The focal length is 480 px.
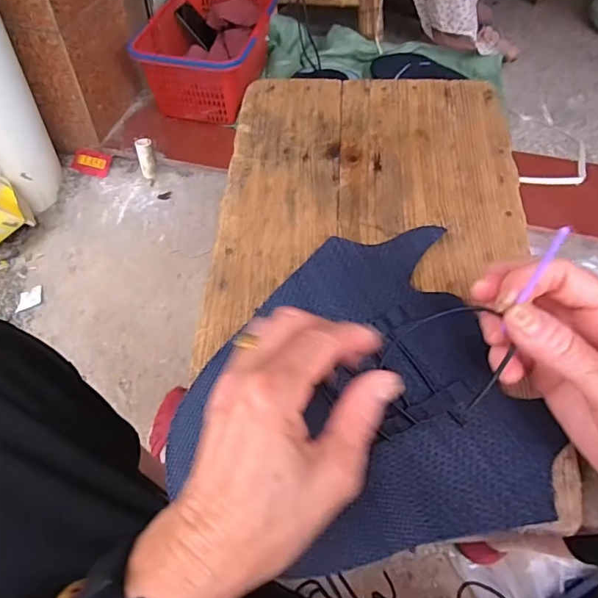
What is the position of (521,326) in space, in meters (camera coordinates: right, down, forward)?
(0.110, 0.013, 0.249)

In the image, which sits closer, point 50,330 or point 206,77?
point 50,330

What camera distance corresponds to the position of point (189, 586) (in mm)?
214

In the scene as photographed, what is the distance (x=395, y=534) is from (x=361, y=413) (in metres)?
0.077

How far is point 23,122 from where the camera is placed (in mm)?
838

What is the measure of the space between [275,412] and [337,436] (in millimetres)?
39

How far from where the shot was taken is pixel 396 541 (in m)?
0.271

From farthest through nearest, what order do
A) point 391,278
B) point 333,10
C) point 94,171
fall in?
point 333,10
point 94,171
point 391,278

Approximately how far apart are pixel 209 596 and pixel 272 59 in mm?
1137

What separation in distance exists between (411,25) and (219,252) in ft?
3.780

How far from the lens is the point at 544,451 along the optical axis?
30.4 centimetres

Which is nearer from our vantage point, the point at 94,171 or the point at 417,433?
the point at 417,433

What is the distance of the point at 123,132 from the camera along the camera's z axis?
0.990 metres

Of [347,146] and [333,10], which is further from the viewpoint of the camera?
[333,10]

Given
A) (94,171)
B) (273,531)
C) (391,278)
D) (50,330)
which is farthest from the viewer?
(94,171)

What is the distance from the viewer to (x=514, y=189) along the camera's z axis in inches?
15.31

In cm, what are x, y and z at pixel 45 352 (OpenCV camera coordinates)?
(-20.5, 4.3, 37.7)

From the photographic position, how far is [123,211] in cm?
92.0

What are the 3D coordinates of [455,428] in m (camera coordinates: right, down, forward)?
(0.095, 0.078, 0.305)

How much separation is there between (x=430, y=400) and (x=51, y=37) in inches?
34.03

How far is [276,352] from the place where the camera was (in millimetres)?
243

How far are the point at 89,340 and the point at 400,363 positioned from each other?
649 millimetres

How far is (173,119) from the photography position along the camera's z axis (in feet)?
3.362
